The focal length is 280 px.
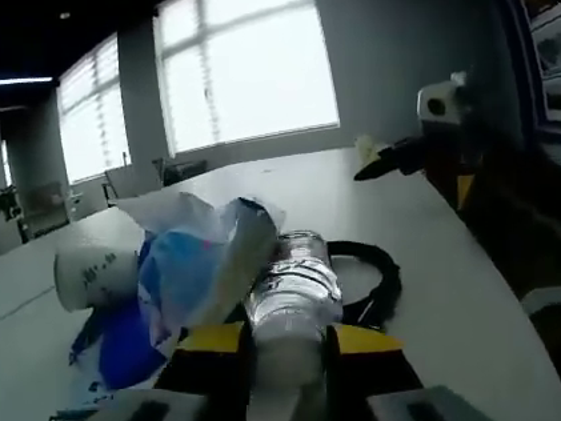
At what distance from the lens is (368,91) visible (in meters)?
1.982

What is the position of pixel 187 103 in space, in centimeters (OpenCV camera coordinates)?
(-96.3, -107.7, 261.9)

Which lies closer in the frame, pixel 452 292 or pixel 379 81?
pixel 452 292

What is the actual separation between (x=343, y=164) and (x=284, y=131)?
4.831ft

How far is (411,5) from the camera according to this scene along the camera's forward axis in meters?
1.600

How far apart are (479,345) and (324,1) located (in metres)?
2.497

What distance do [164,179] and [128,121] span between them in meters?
1.316

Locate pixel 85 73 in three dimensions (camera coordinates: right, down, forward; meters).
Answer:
(-2.848, -1.901, 2.997)

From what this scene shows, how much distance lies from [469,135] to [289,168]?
2.898 feet

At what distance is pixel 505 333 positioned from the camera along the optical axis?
0.133 m

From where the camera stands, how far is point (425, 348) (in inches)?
6.02

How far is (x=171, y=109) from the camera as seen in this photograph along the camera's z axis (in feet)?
8.885

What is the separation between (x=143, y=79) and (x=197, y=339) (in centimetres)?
332.6

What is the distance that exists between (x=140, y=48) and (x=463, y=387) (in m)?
3.549

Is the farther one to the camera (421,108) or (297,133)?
(297,133)

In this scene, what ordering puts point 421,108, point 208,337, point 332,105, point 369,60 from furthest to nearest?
point 332,105 → point 369,60 → point 421,108 → point 208,337

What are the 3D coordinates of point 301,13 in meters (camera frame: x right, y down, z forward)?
(0.166, -1.686, 1.997)

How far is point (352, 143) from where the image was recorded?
7.107 ft

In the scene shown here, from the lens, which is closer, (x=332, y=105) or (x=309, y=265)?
(x=309, y=265)

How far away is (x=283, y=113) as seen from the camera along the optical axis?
7.694 feet

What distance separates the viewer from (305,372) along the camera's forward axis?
3.64 inches

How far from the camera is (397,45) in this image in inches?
69.62

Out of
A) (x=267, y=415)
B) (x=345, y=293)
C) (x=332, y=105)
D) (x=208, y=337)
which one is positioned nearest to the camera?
(x=208, y=337)
